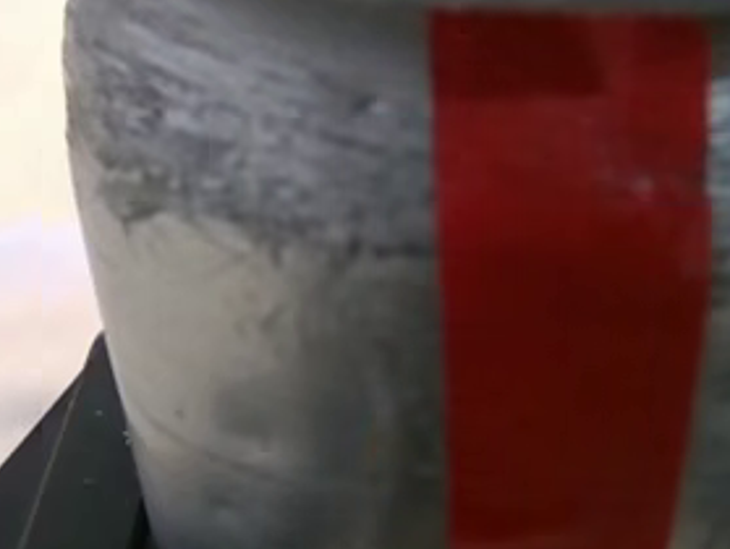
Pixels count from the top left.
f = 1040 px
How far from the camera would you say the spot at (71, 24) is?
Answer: about 6.1 cm
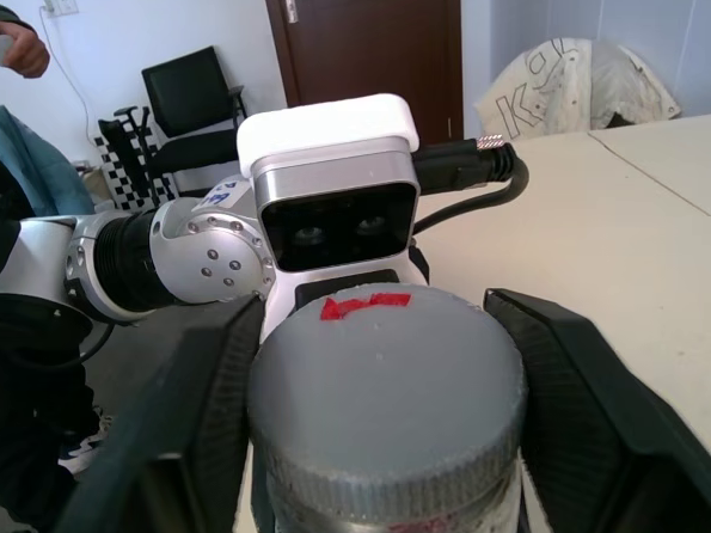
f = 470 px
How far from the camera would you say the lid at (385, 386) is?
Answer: about 7.3 cm
